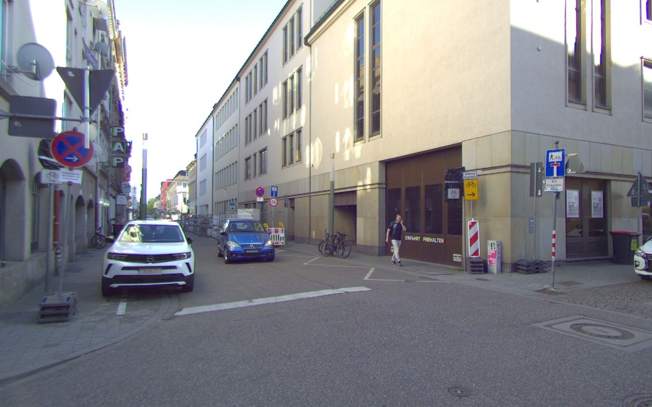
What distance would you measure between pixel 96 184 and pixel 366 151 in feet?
51.7

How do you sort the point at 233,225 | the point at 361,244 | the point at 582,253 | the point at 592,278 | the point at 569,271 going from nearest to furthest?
the point at 592,278, the point at 569,271, the point at 582,253, the point at 233,225, the point at 361,244

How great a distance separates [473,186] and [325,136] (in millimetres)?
11294

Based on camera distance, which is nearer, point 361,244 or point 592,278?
point 592,278

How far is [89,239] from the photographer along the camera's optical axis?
18822 millimetres

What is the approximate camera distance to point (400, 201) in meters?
15.6

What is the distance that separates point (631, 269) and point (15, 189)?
14609mm

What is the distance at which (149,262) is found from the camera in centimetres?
746

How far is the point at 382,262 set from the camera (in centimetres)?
1272

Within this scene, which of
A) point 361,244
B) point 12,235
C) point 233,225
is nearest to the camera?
point 12,235

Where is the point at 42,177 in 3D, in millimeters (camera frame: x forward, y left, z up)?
(7868, 5877, 525)

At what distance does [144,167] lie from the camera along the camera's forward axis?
43.4 ft

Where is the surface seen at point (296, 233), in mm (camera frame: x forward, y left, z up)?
(24926, 1988, -1957)

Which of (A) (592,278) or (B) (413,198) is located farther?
(B) (413,198)

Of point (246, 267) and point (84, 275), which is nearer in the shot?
point (84, 275)

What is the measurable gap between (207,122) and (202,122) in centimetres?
399

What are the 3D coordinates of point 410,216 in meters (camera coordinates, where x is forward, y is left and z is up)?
(18.02, -4.17, -0.60)

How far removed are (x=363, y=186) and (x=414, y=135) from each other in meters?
4.08

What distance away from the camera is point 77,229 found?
635 inches

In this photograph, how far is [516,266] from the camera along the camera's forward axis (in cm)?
1047

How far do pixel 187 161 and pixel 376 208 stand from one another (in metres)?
67.4

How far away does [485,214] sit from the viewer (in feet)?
36.5

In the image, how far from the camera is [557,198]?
11.4 meters
